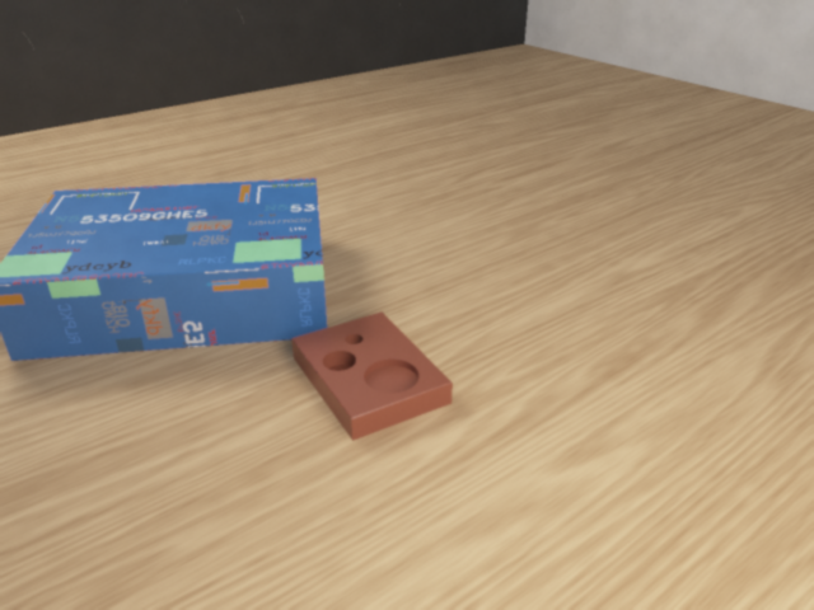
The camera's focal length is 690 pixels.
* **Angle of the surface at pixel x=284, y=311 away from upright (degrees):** 0
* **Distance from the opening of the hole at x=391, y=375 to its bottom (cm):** 0.5
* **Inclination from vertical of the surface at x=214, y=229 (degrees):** 90
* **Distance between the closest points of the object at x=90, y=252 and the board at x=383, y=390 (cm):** 1.1
